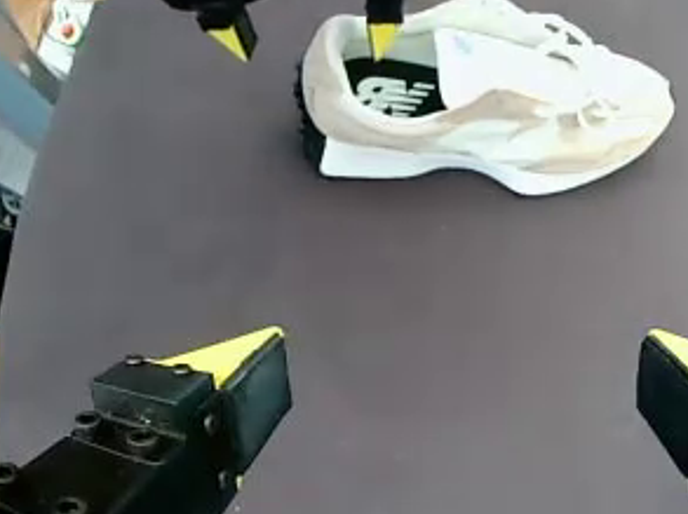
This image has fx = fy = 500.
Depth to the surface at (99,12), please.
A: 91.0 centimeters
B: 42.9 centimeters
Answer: B
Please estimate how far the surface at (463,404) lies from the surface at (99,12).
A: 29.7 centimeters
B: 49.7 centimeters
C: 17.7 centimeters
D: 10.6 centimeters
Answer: B
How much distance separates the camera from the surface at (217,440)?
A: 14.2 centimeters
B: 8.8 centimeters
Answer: B
